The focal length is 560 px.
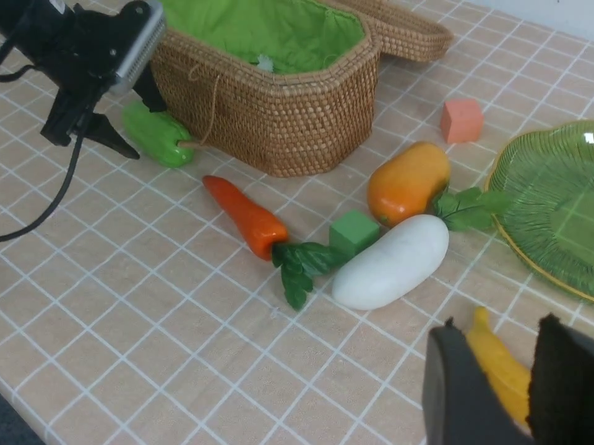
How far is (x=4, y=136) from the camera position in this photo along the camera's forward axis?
70.1 centimetres

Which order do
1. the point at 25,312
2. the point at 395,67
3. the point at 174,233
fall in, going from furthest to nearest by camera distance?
the point at 395,67, the point at 174,233, the point at 25,312

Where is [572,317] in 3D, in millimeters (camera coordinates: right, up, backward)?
(243, -84, -505)

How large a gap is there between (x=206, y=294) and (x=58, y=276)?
0.151 meters

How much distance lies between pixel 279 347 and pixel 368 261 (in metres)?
0.109

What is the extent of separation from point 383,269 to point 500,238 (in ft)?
0.504

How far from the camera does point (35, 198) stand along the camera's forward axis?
625 millimetres

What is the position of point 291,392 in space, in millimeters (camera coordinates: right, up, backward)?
(-5, -141, -463)

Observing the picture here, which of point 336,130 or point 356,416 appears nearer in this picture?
point 356,416

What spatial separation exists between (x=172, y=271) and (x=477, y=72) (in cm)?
48.9

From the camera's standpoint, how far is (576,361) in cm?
10.6

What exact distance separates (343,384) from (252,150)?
278 mm

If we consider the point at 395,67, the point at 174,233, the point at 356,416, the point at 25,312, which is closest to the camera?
the point at 356,416

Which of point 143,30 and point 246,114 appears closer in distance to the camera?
point 143,30

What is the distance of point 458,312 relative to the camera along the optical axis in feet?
1.679

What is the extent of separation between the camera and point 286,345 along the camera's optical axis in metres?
0.492

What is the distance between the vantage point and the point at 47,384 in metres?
0.473

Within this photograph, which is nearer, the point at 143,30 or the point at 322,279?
the point at 143,30

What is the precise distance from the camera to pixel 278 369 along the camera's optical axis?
477 mm

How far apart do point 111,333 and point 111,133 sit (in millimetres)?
192

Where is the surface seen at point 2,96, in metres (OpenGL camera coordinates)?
(-0.402, 0.173, -0.761)

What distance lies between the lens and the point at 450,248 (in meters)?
0.561

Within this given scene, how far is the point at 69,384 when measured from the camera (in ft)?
1.549
